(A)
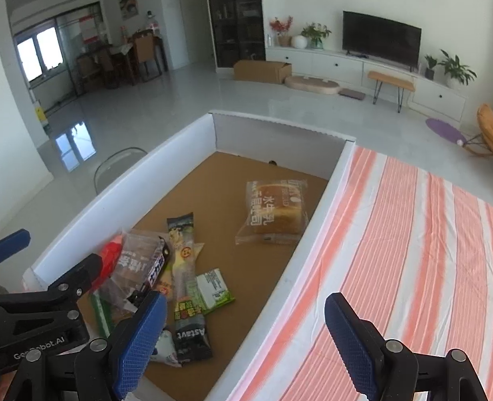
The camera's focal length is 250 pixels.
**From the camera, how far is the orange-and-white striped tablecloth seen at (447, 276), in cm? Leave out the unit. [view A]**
27.8

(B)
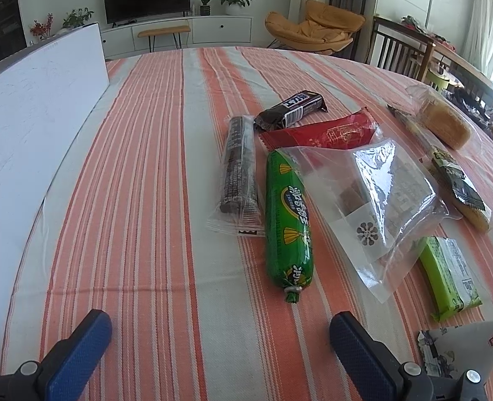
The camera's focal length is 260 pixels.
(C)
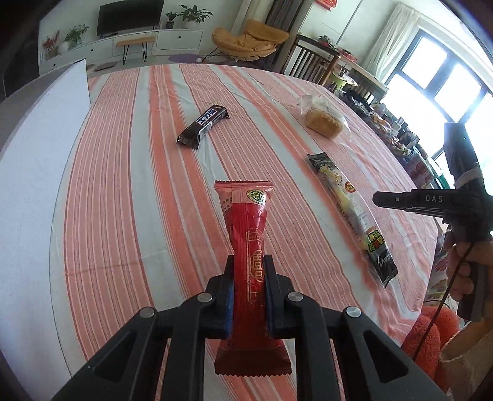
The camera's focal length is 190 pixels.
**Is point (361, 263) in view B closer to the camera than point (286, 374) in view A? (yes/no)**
yes

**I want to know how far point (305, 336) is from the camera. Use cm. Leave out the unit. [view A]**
25.0

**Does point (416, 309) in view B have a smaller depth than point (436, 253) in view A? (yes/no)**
yes

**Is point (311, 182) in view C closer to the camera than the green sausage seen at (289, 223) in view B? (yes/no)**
no

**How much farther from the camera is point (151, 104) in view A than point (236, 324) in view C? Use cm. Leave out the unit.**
246.3

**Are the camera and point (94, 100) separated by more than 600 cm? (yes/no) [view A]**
no

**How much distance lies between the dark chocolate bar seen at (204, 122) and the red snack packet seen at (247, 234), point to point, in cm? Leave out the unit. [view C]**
17.2

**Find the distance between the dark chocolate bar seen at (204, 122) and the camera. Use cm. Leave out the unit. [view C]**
21.8

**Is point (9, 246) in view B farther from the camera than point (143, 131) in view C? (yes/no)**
no

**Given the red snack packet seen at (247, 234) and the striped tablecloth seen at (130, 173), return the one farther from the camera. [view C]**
striped tablecloth

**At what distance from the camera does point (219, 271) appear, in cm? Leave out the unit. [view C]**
15.0

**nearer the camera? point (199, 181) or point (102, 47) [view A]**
point (199, 181)

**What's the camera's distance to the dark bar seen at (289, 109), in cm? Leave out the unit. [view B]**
21.6

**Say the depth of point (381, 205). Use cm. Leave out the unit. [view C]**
20.0

